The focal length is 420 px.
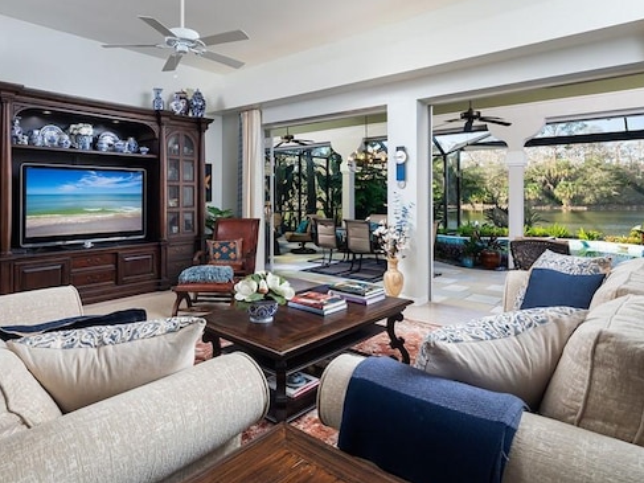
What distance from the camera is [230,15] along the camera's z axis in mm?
4295

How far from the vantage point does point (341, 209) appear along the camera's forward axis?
1068 cm

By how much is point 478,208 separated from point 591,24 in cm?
594

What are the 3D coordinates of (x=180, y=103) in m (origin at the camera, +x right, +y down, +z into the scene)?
(-1.93, -1.88, 5.50)

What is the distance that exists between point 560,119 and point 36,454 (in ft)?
26.8

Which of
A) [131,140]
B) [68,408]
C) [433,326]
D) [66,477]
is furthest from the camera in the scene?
[131,140]

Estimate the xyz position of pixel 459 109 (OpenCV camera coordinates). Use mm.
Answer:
(2346, -2289, 7357)

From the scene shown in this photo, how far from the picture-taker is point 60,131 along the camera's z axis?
4.47 meters

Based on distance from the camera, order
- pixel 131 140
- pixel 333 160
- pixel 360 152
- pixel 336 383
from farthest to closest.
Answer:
pixel 333 160 > pixel 360 152 > pixel 131 140 > pixel 336 383

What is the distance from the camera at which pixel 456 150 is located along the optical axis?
918 cm

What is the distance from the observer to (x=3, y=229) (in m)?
3.87

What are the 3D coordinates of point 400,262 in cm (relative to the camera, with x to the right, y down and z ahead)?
(92, 25, 512)

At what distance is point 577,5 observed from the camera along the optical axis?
3.57 m

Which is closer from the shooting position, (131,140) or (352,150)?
(131,140)

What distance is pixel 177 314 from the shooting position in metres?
4.15

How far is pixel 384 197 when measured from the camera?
10325 millimetres

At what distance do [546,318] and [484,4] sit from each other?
3.91 metres

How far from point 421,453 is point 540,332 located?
49cm

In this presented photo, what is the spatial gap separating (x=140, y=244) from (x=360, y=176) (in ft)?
21.1

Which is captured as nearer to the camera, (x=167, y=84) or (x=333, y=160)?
(x=167, y=84)

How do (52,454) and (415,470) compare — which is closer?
(52,454)

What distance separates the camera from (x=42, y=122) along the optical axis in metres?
4.59

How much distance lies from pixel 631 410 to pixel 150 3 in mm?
4718
